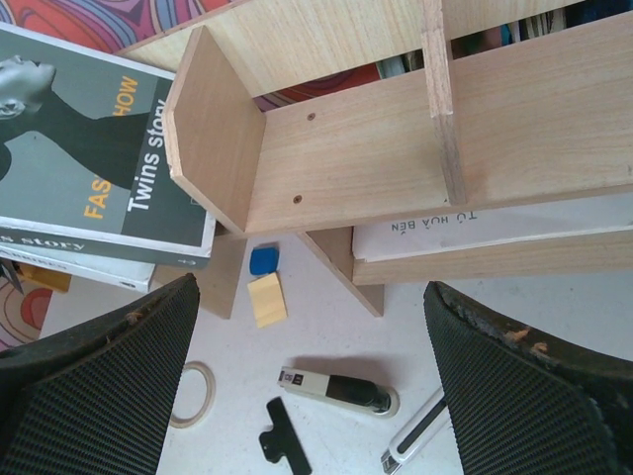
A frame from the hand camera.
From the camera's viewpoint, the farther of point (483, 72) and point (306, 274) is point (306, 274).
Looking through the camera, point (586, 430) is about 0.063 m away.
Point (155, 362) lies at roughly 0.110 m from the camera.
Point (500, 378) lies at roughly 0.090 m from the camera.
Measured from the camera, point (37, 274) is 0.792 m away.
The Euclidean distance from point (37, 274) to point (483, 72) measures 0.875 m.
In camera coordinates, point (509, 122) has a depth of 0.281 m.
